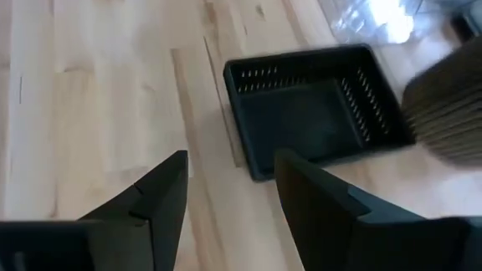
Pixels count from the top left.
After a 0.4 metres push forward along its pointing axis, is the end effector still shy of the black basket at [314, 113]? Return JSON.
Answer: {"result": false}
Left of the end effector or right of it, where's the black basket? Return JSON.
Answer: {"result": "right"}
